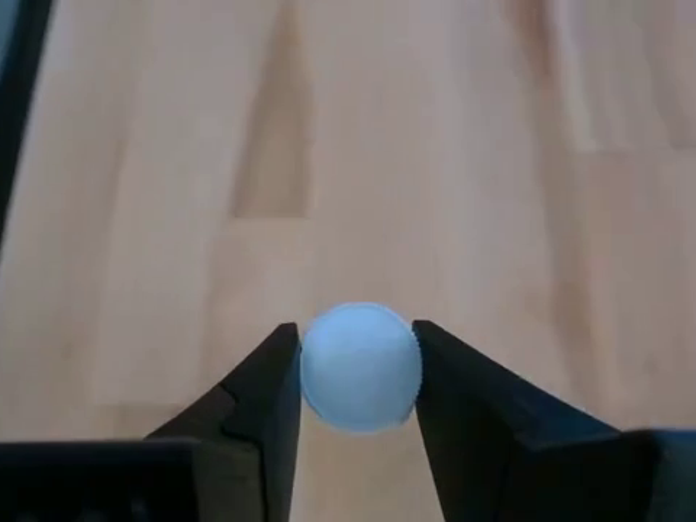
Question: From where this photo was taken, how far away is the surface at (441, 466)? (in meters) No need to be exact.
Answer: approximately 0.08 m

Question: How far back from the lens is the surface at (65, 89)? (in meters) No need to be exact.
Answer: approximately 0.21 m

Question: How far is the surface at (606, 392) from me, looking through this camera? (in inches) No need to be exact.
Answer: approximately 6 in

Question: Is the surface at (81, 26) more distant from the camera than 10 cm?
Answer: yes

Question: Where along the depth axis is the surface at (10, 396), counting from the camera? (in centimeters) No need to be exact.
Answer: approximately 17 cm

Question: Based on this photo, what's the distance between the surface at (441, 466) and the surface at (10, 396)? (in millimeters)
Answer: approximately 168 mm

